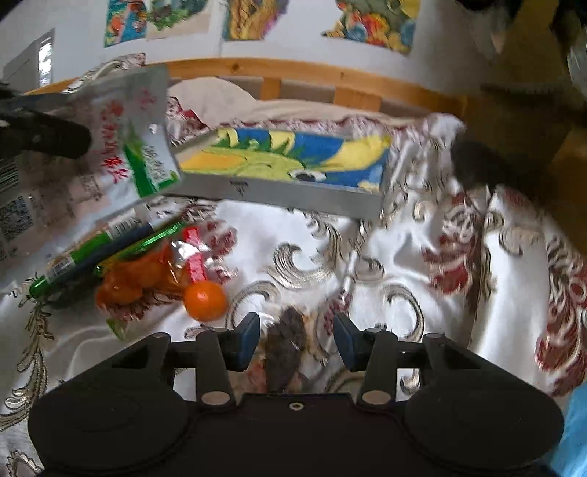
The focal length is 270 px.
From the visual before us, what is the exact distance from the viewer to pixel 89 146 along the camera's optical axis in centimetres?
11.5

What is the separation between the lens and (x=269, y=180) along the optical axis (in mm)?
299

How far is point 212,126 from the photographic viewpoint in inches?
22.98

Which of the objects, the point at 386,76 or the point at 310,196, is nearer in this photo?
the point at 310,196

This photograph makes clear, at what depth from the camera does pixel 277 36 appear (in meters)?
0.578

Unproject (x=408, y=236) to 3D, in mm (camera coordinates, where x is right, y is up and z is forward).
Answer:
(129, 20, 300)

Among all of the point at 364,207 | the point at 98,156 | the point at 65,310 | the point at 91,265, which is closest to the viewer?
the point at 98,156

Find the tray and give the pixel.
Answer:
(293,192)

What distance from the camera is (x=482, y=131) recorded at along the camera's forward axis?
0.251 meters

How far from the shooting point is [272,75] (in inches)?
23.54

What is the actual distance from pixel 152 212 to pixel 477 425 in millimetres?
315

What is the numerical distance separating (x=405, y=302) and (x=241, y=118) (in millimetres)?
546

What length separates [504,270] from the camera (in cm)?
17.0

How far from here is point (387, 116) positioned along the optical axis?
0.558 m

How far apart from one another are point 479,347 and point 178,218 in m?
0.288

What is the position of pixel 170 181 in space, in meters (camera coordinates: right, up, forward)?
(-0.090, 0.051, 0.175)

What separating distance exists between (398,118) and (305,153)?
26.8 centimetres

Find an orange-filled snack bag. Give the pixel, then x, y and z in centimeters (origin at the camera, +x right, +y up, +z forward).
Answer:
(135, 279), at (-12.6, -2.0, 18.8)

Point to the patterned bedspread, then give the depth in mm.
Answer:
(404, 235), 305 mm

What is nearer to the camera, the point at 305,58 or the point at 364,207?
the point at 364,207
